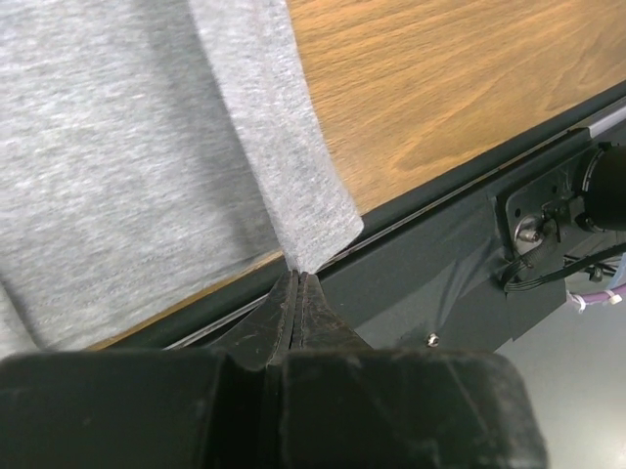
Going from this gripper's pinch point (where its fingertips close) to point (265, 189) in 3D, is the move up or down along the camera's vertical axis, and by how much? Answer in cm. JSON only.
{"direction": "up", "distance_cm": 3.9}

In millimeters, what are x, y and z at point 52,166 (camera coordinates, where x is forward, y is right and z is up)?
(145, -101, 28)

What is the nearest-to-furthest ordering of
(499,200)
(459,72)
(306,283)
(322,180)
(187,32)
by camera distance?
1. (306,283)
2. (187,32)
3. (322,180)
4. (459,72)
5. (499,200)

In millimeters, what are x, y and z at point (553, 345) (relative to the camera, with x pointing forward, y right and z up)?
(318, 199, -89)

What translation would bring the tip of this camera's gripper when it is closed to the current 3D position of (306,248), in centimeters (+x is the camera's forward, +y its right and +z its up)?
(3.0, 0.2, 1.2)

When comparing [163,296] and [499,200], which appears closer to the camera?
[163,296]

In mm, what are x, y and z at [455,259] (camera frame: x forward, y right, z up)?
(251, 92, -13)

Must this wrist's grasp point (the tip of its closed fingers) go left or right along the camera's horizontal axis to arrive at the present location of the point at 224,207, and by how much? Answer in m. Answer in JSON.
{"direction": "left", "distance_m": 0.037}

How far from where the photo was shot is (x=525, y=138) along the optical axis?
26.5 cm

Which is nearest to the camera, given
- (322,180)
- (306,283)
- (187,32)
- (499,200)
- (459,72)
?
(306,283)

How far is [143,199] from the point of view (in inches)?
6.34

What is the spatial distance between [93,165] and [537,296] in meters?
0.31

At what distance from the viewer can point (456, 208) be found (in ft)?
0.80

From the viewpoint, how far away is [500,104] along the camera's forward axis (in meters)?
0.24

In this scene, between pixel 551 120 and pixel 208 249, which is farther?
pixel 551 120

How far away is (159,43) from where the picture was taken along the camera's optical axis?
6.05 inches

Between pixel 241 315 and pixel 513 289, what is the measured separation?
0.655 ft

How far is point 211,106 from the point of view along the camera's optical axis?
16.7cm

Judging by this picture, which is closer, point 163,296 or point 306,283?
point 306,283

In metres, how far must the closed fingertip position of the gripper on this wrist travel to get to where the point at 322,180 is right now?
0.06

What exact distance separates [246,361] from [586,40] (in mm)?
333

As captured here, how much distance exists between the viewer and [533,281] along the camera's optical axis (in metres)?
0.28

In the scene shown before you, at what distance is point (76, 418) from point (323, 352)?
2.1 cm

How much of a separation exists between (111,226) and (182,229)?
0.03 m

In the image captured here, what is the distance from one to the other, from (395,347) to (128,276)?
0.16 metres

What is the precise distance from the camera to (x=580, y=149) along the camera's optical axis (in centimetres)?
28.6

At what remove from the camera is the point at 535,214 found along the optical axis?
0.887 feet
